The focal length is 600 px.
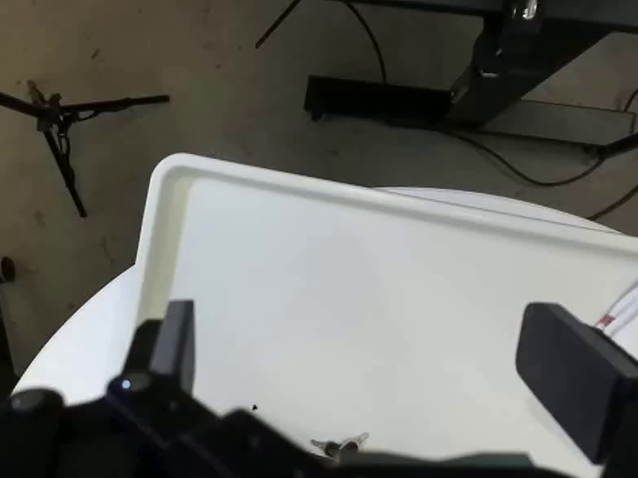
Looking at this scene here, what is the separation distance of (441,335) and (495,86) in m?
0.466

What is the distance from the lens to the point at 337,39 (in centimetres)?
138.2

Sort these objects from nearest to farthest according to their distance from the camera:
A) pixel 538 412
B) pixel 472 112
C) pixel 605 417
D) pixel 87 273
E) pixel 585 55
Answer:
1. pixel 605 417
2. pixel 538 412
3. pixel 472 112
4. pixel 585 55
5. pixel 87 273

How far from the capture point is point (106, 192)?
1458mm

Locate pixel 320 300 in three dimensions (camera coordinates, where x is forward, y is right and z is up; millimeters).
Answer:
(568, 1, -59)

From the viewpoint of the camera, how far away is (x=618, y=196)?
134.2cm

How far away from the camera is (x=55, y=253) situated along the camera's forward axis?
148.2 centimetres

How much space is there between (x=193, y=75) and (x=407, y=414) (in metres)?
1.089

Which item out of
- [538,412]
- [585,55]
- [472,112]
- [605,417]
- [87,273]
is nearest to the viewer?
[605,417]

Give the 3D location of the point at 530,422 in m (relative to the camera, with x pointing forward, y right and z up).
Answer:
(0.556, 0.186, -0.164)

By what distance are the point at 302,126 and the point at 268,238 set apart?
866mm

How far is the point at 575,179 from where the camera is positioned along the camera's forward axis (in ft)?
4.437

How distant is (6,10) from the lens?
1.448 metres

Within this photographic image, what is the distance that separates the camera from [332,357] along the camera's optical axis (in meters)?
0.566

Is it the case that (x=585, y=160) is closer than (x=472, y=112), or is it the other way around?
(x=472, y=112)

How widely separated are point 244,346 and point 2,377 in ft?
2.006

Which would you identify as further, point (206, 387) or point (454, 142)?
point (454, 142)

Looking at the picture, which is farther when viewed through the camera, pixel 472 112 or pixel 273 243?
pixel 472 112

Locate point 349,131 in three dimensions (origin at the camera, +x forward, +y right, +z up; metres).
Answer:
(1.388, 0.067, 0.244)

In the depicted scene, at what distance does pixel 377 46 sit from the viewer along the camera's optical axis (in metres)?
1.384

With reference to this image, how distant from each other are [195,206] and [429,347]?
25.8 centimetres

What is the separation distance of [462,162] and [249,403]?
93.8cm

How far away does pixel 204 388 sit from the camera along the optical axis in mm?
575
